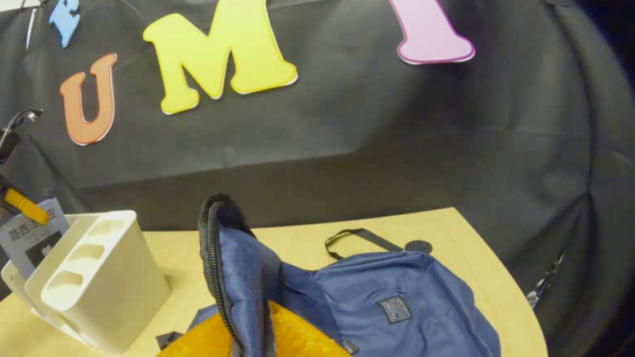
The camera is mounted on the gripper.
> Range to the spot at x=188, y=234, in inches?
I'd estimate 24.4 in.
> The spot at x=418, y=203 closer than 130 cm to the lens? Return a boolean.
True
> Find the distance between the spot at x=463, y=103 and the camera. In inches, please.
18.2 in from the camera.
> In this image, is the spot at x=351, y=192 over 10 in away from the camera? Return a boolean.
True
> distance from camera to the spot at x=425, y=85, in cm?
Around 45.8 cm.
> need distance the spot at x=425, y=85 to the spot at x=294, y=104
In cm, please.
My estimate is 27.2 cm.
